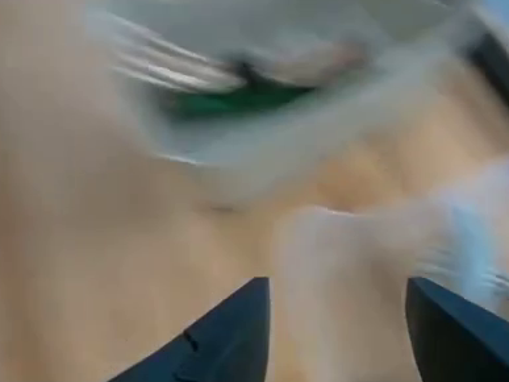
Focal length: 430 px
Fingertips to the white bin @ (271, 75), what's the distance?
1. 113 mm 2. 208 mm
2. 208 mm

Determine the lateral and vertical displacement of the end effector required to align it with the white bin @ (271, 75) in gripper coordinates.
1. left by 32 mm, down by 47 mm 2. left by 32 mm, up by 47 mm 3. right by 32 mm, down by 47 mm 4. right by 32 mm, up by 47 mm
2. left by 32 mm, up by 47 mm

